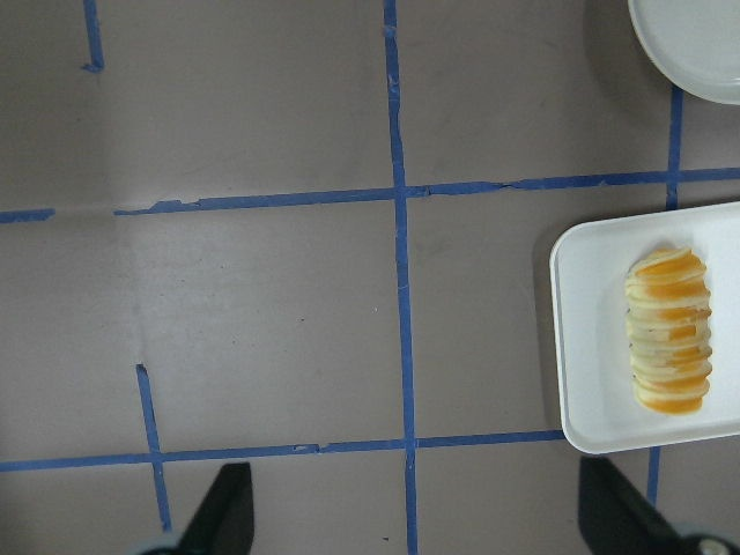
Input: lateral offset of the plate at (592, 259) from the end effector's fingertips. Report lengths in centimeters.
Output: 18.1 centimeters to the right.
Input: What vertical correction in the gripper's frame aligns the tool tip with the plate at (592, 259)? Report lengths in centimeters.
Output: 3.8 centimeters up.
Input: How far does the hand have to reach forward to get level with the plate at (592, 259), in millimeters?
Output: 321 millimeters.
